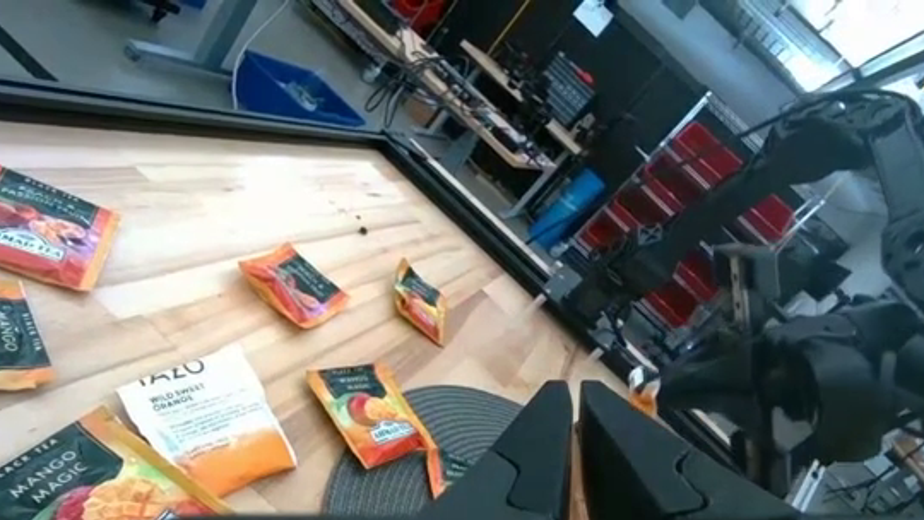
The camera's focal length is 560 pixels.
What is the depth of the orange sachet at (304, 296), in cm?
39.4
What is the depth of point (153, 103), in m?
0.42
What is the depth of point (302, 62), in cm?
337.8
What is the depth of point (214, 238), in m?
0.38
